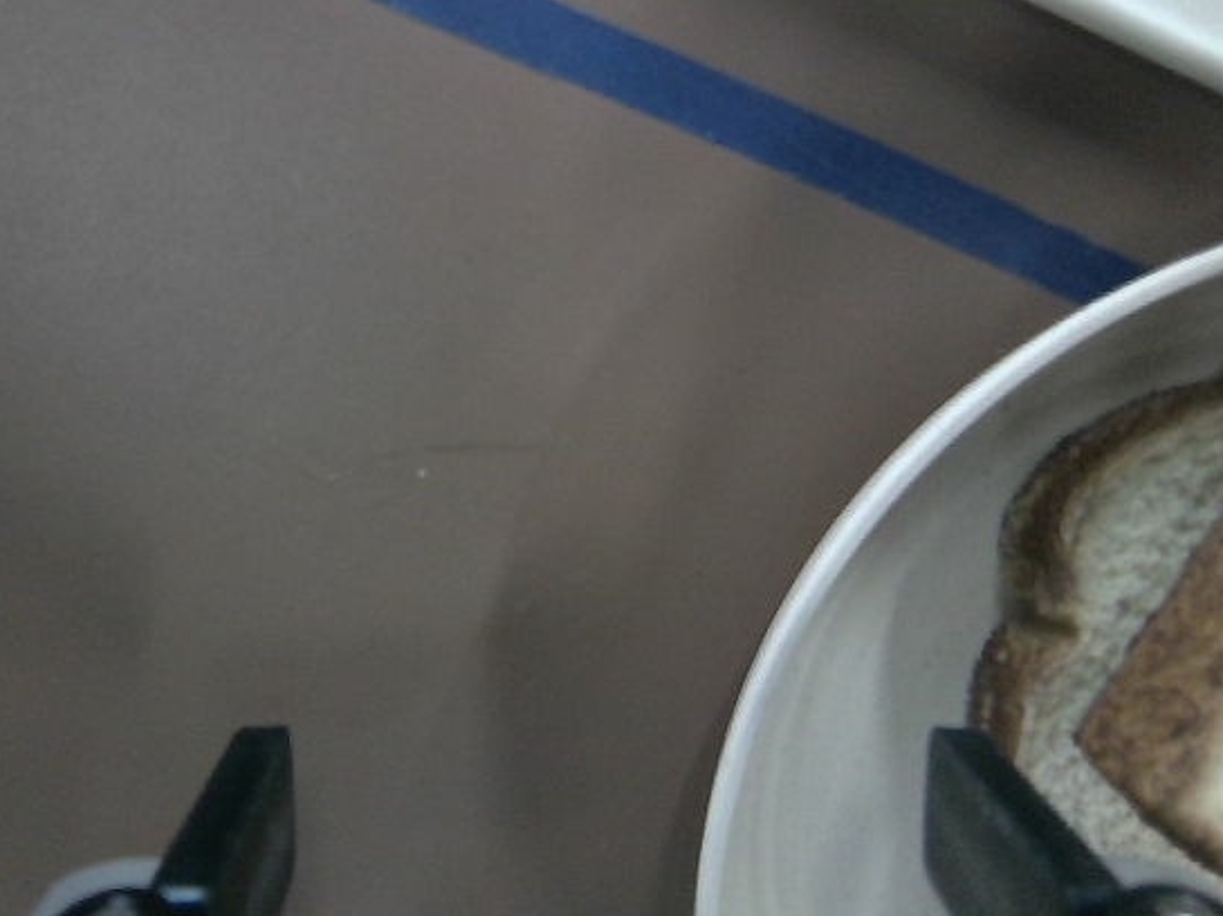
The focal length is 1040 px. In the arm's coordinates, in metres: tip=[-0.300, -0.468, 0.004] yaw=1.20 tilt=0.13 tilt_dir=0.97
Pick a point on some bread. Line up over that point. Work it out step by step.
Bread: pixel (1105, 524)
Spot straight below the gripper: (587, 721)
Error right in the picture ≈ 0.075 m
Error up in the picture ≈ 0.034 m
Picture right, in the arm's axes = (cos(yaw), sin(yaw)) = (cos(1.20), sin(1.20)) = (0.362, 0.932)
Picture up, in the arm's axes = (-sin(yaw), cos(yaw)) = (-0.932, 0.362)
Move = error right × picture right + error up × picture up = 0.075 × (0.362, 0.932) + 0.034 × (-0.932, 0.362) = (-0.005, 0.082) m
New position = tip + move = (-0.300, -0.468) + (-0.005, 0.082) = (-0.305, -0.386) m
Distance to move = √((-0.005)² + 0.082²) = 0.082 m
Lined up before moving (within 0.02 m)? 0.082 ≥ 0.02, so no
